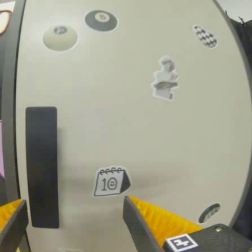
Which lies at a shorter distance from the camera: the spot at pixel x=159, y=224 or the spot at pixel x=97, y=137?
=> The spot at pixel x=159, y=224 is nearer the lens.
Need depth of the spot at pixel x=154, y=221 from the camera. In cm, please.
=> 10.9 centimetres, roughly.
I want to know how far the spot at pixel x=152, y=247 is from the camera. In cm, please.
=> I'd say 7.9 centimetres.
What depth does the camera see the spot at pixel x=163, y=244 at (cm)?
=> Its depth is about 7.9 centimetres.
